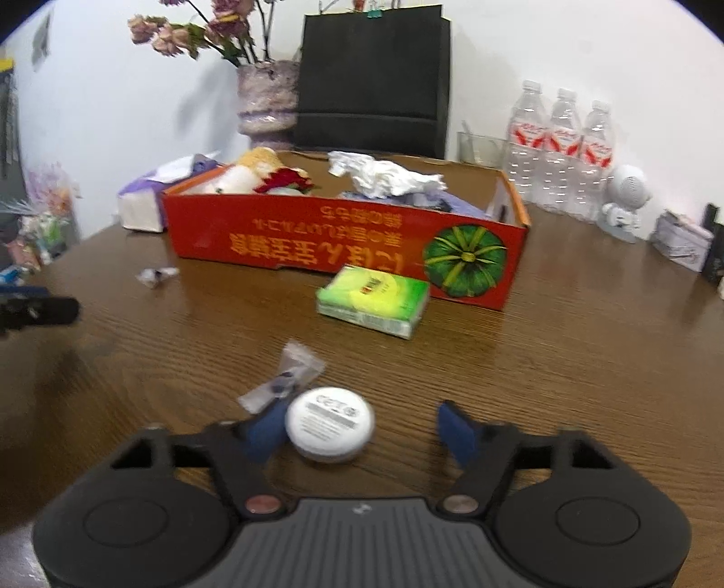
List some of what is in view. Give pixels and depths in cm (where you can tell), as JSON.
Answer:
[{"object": "desk", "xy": [566, 344], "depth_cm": 21.6}, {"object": "crinkled clear wrapper", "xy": [283, 378]}, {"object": "round white tin", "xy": [331, 422], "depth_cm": 15.3}, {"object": "red box", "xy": [344, 242], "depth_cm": 24.9}, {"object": "green tissue pack", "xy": [373, 301], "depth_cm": 21.6}]

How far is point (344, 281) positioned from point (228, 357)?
95 millimetres

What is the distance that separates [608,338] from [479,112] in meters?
0.475

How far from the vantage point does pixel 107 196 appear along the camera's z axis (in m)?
1.002

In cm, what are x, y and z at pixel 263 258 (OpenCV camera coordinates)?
(-8.7, -5.9, 28.2)

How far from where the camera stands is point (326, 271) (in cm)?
27.2

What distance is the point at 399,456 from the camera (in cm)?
15.1

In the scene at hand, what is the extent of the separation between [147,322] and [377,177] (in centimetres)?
22.9

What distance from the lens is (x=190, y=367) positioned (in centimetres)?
19.2

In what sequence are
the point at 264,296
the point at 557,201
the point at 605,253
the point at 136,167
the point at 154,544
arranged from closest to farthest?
the point at 154,544 < the point at 264,296 < the point at 605,253 < the point at 557,201 < the point at 136,167

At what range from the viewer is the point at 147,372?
18.6 cm

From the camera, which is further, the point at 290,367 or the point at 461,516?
the point at 290,367

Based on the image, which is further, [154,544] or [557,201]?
[557,201]

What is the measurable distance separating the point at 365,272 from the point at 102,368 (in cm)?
20.7

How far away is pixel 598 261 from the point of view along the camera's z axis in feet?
1.137

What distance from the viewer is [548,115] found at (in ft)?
1.366

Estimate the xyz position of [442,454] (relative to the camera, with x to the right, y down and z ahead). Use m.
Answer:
(0.038, 0.062, 0.150)

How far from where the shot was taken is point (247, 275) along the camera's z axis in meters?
0.282
